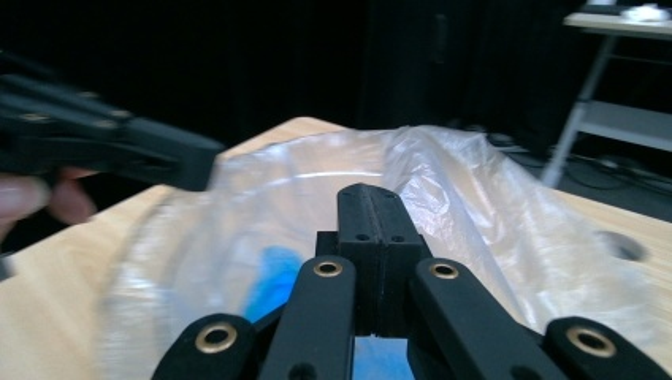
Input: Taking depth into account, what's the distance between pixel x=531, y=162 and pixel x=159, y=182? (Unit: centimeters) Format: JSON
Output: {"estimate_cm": 199.0}
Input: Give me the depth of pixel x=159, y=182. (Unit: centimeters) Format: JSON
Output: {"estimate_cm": 15.3}
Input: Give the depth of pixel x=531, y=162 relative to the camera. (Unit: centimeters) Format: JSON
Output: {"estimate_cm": 180.0}
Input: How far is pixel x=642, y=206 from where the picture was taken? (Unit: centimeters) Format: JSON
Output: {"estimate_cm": 148.7}
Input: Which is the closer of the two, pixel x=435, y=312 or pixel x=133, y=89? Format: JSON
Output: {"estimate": "pixel x=435, y=312"}
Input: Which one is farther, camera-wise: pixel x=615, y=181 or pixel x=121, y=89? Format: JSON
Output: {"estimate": "pixel x=615, y=181"}
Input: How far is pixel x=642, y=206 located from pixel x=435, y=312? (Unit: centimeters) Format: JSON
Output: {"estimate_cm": 194.2}
